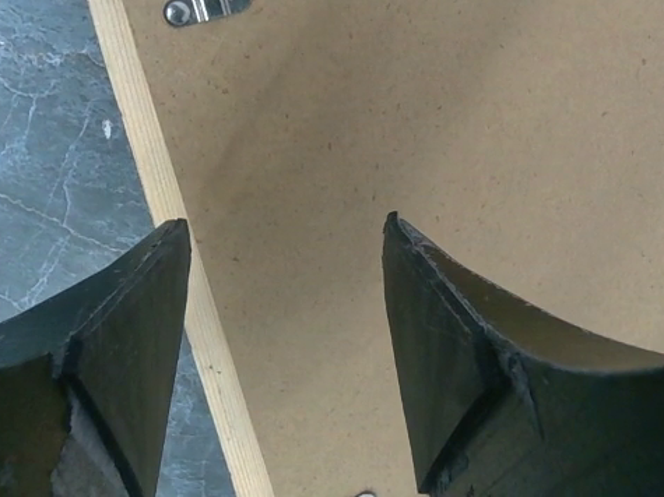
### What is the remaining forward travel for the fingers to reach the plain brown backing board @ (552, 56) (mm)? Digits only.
61

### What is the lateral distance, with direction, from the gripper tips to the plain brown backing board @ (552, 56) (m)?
right by 0.082

